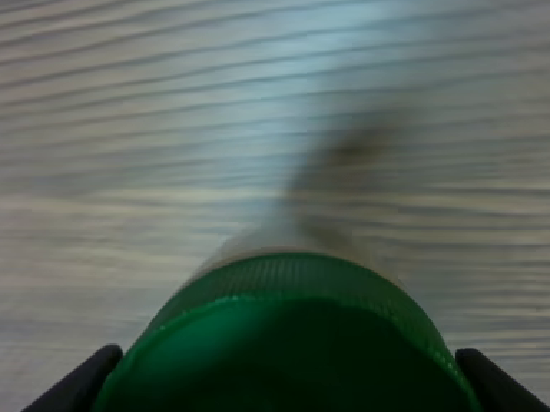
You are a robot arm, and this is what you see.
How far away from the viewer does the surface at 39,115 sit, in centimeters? 23.6
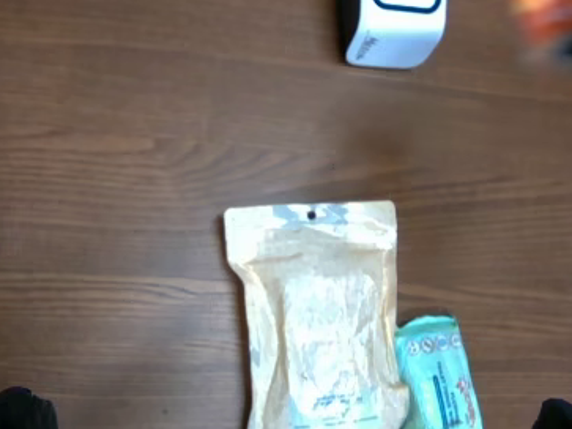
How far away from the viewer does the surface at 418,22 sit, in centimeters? 48.4
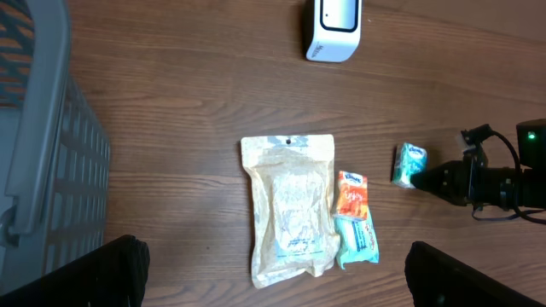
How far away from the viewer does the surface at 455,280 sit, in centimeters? 7.1
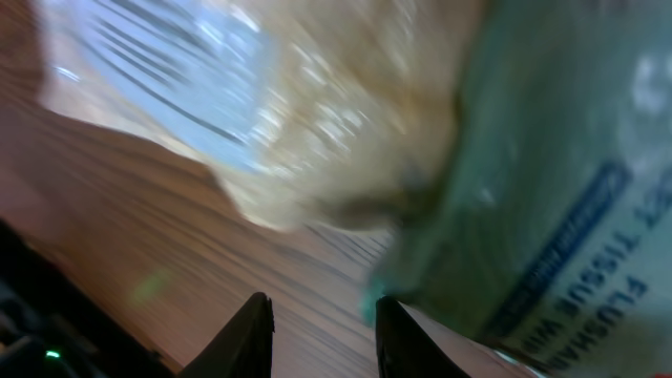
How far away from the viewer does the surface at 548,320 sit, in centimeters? 6.7
